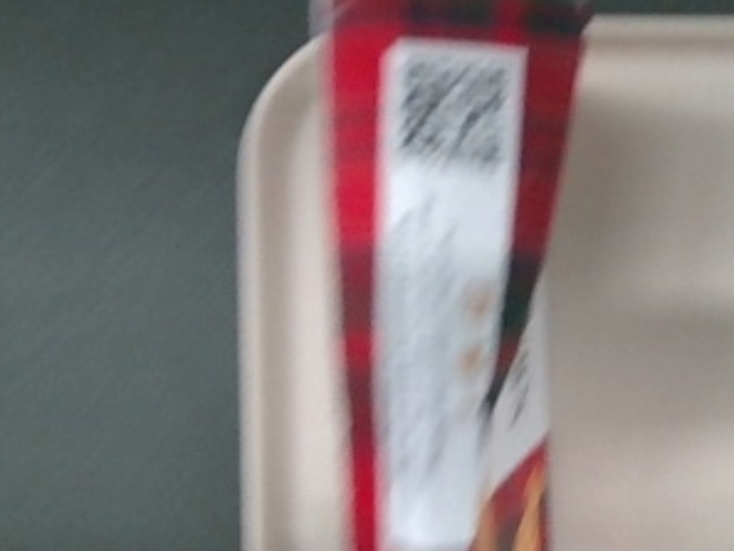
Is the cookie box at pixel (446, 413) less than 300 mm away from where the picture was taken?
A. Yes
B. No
A
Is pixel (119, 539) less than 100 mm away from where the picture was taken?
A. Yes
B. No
B
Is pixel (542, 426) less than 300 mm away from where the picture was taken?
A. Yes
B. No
A
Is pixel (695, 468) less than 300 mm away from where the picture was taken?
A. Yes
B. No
A
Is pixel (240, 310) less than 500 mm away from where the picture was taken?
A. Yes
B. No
A
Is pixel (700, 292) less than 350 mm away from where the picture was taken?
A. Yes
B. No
A
